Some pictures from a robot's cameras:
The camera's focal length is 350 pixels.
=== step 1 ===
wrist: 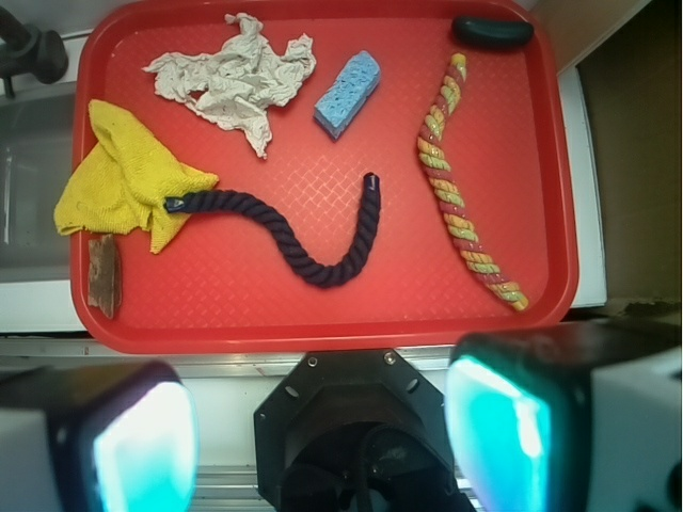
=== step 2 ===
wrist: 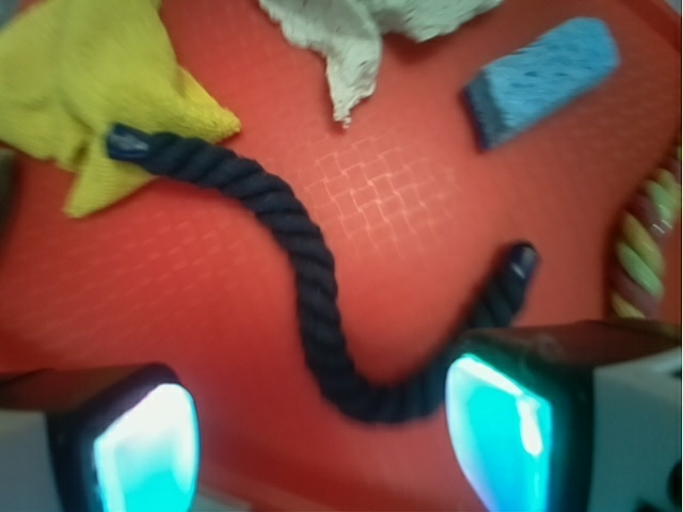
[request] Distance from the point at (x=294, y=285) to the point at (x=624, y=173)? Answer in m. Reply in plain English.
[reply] The point at (x=624, y=173) and the point at (x=294, y=285) are 0.150 m apart.
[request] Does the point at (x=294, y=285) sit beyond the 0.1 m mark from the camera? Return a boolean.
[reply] true
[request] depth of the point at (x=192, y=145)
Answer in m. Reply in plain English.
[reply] The estimated depth of the point at (x=192, y=145) from the camera is 0.122 m.
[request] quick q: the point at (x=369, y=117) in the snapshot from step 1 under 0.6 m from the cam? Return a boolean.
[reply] true
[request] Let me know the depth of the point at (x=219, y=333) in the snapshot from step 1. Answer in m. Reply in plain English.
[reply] The camera is separated from the point at (x=219, y=333) in the snapshot from step 1 by 0.278 m.
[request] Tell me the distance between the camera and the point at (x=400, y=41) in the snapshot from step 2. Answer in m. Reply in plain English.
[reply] The distance from the camera to the point at (x=400, y=41) in the snapshot from step 2 is 0.141 m.
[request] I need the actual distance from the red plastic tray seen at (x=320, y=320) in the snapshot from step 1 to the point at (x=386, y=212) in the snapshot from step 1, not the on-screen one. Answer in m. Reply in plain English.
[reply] The estimated distance from the point at (x=386, y=212) in the snapshot from step 1 to the red plastic tray seen at (x=320, y=320) in the snapshot from step 1 is 0.103 m.
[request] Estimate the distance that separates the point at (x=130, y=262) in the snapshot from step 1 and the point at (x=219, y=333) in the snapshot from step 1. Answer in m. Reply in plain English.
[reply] The Euclidean distance from the point at (x=130, y=262) in the snapshot from step 1 to the point at (x=219, y=333) in the snapshot from step 1 measures 0.096 m.
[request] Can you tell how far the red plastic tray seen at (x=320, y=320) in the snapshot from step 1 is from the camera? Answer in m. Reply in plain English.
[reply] The red plastic tray seen at (x=320, y=320) in the snapshot from step 1 lies at roughly 0.284 m from the camera.
